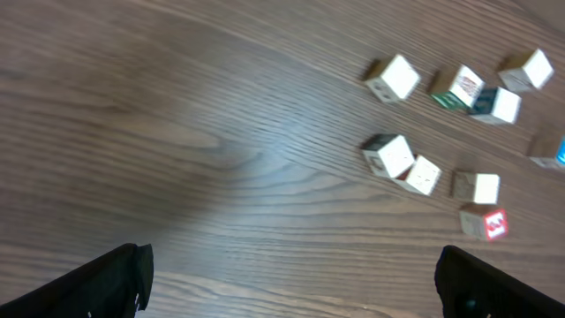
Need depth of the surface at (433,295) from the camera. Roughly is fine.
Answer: 33 centimetres
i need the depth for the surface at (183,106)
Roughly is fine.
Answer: 24 centimetres
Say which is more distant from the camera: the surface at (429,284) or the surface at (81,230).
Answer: the surface at (429,284)
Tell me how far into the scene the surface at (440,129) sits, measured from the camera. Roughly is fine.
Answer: 31 centimetres
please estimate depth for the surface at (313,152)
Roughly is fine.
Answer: 27 centimetres
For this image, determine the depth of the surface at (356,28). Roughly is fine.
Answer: 27 centimetres
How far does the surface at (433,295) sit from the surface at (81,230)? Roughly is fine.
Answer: 37 centimetres
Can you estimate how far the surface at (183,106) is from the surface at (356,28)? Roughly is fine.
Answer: 18 centimetres
